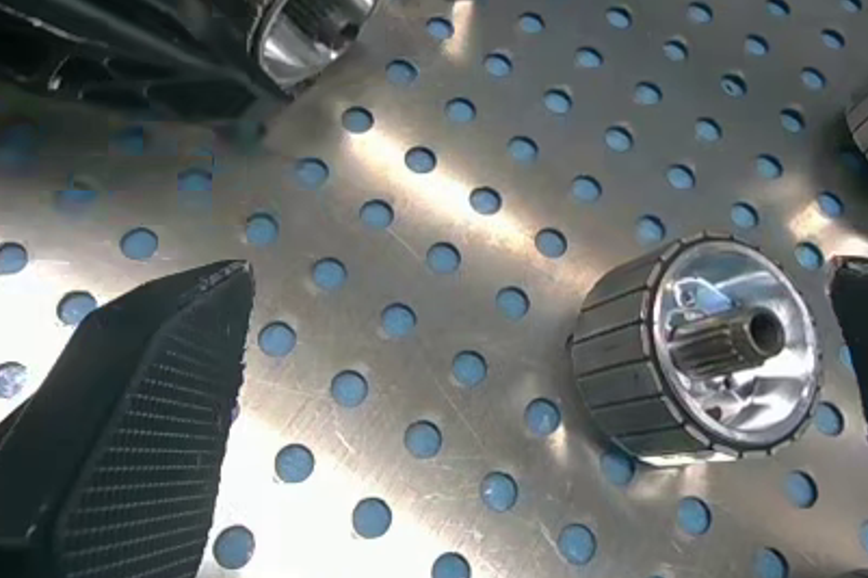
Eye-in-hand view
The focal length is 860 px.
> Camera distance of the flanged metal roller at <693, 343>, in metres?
0.13
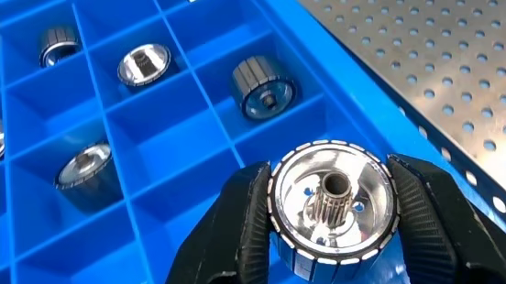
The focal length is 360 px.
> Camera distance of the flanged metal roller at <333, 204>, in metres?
0.09
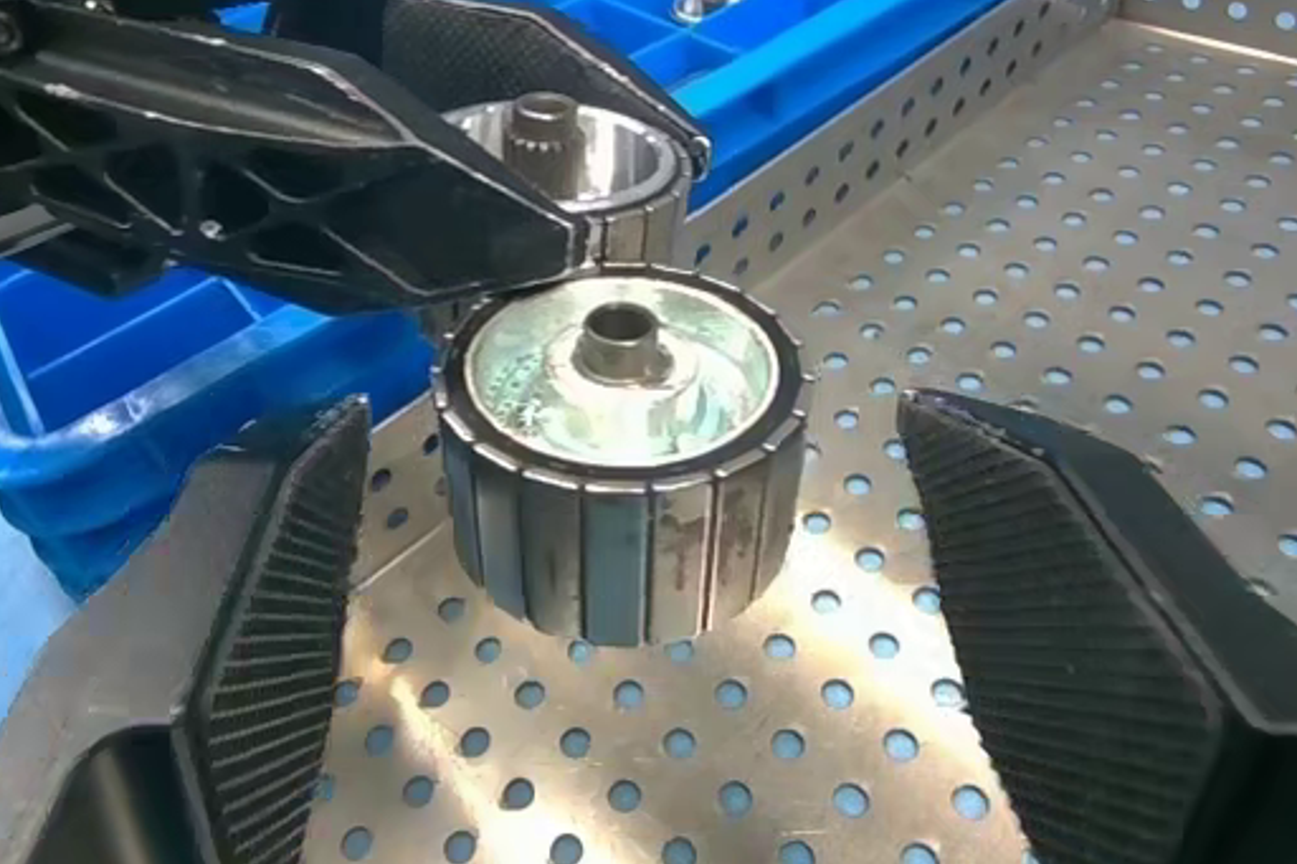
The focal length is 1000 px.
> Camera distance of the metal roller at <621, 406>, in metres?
0.10
